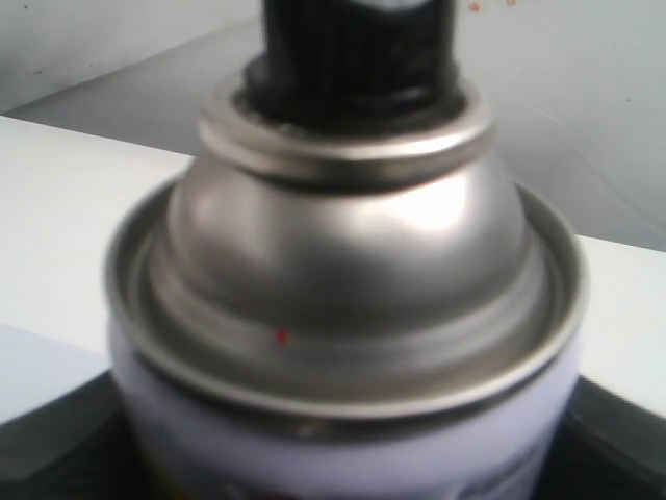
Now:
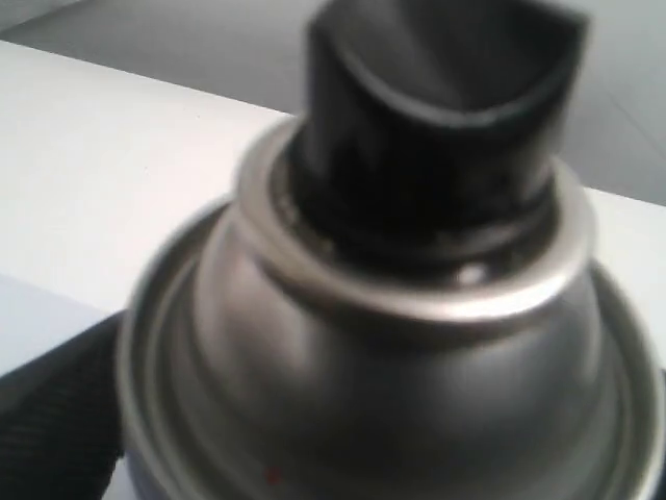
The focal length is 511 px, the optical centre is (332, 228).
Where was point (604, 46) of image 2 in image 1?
[557, 105]
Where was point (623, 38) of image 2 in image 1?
[574, 97]
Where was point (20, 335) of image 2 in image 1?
[38, 383]
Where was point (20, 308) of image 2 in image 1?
[37, 359]
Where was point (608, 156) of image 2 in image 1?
[573, 202]
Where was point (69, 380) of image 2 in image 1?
on the gripper
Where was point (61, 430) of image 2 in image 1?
on the gripper
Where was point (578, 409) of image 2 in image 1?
on the gripper
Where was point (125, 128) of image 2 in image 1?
[129, 194]
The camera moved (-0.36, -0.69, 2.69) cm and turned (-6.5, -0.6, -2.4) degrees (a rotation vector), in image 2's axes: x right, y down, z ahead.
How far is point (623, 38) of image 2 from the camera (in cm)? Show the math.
Same point in image 1: (574, 97)
Lens distortion: small
With the camera's turn undone = (574, 97) rotated by (6.5, 0.6, 2.4) degrees = (596, 43)
Disparity in x = 596 - 623 = -27 px
Pixels from centre = 596 - 332 = 264 px
Depth = (focal length · move right - pixels from centre · move ahead) / disparity = (511 · (-0.36) - 264 · 2.69) / (-27) = (-183.96 - 710.16) / (-27) = -894.12 / (-27) = 33.1 cm
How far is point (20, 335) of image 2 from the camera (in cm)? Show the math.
Same point in image 1: (38, 383)
Lens distortion: small
With the camera's turn undone = (38, 383) rotated by (6.5, 0.6, 2.4) degrees = (48, 309)
Disparity in x = 48 - 20 = 28 px
Pixels from centre = 48 - 332 = -284 px
Depth = (focal length · move right - pixels from centre · move ahead) / disparity = (511 · (-0.36) - (-284) · 2.69) / 28 = (-183.96 - (-763.96)) / 28 = 580 / 28 = 20.7 cm
